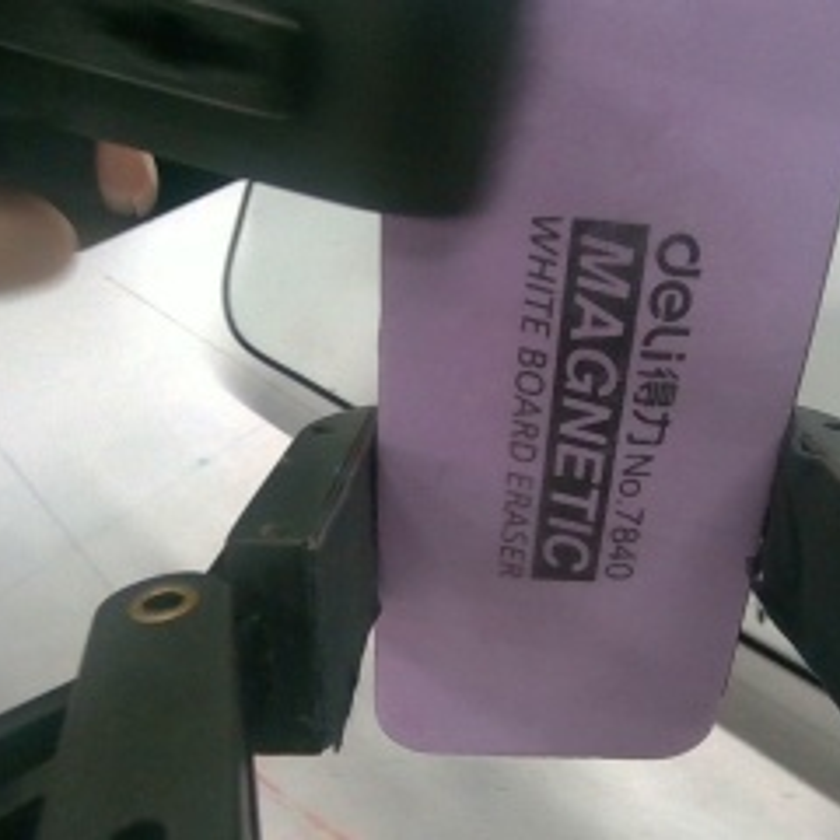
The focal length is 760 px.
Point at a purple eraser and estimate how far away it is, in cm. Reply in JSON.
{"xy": [600, 309], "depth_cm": 8.8}
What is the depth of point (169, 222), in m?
0.471
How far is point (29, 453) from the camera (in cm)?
30.6
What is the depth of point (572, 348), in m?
0.089
